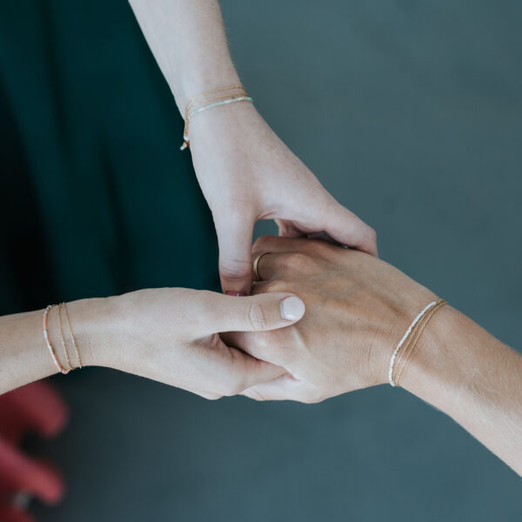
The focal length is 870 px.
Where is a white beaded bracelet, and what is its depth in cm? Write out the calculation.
Pixel: (404, 338)
Edge pixels: (388, 379), (431, 301)
Size in pixels = sqrt((431 - 388)^2 + (379 - 301)^2) = 89 px
Actual size: about 5.6 cm
Distance = focal length * actual size / size in pixels = 870 * 5.6 / 89 = 54.7 cm
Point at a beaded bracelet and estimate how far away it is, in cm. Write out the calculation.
Pixel: (411, 341)
Edge pixels: (389, 381), (438, 299)
Size in pixels = sqrt((438 - 389)^2 + (381 - 299)^2) = 96 px
Actual size: about 6.0 cm
Distance = focal length * actual size / size in pixels = 870 * 6.0 / 96 = 54.4 cm
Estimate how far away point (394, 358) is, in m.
0.542
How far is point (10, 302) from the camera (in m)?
0.620
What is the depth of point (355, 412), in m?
0.727
